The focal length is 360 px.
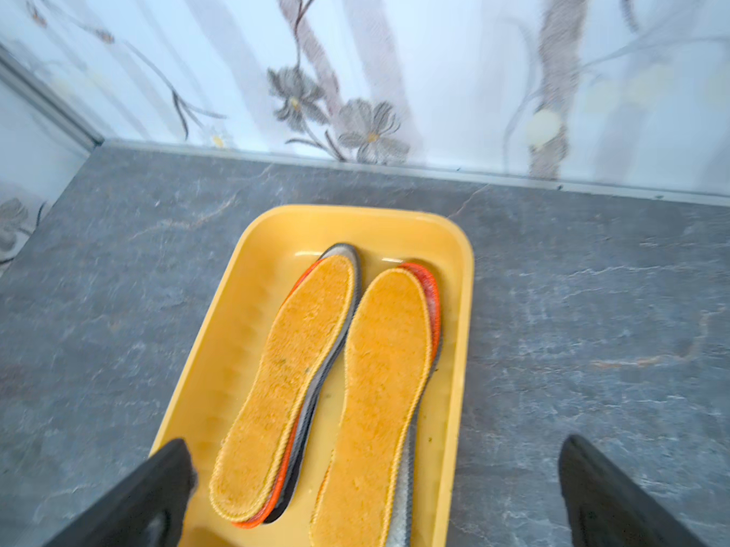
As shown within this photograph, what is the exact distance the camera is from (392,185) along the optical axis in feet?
1.543

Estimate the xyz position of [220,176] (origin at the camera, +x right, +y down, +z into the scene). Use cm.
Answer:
(-22.5, -14.3, 56.9)

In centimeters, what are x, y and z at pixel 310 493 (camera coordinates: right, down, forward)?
(-4.9, 18.7, 34.5)

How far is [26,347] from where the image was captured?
20.75 inches

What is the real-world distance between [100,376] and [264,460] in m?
0.285

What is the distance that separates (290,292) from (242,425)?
0.442 ft

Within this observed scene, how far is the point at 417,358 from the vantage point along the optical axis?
329 millimetres

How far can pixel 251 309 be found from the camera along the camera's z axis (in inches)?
15.88

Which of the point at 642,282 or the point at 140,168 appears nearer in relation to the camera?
the point at 642,282

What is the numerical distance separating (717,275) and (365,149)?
39.3cm

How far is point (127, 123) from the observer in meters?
0.652

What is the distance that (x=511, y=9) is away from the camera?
0.294 metres

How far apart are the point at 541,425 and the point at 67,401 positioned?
54.6cm

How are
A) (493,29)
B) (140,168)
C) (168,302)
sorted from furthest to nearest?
(140,168) > (168,302) > (493,29)

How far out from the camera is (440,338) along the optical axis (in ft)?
1.174

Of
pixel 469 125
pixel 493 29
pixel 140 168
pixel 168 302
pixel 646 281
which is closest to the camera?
pixel 493 29

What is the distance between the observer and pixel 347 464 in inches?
12.12

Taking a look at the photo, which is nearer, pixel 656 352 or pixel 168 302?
pixel 656 352

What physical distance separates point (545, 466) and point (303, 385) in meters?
0.216

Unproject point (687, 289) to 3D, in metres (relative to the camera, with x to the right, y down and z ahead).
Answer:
(0.291, 0.014, 0.327)

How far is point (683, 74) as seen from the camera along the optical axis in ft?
0.940

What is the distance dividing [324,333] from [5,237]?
2.166 feet

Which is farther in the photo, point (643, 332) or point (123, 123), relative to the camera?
point (123, 123)
